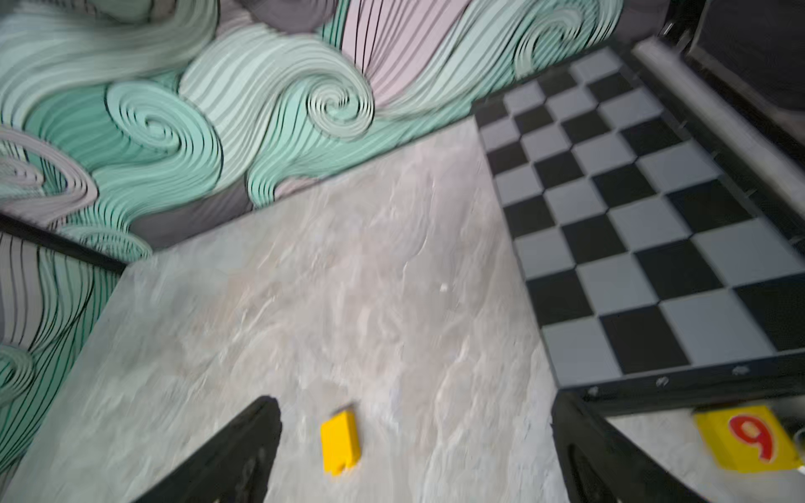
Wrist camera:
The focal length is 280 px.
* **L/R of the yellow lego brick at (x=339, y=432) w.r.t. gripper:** Left
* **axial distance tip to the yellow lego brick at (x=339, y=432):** 0.11 meters
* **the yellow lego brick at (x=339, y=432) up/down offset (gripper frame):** Down: 0.18 meters
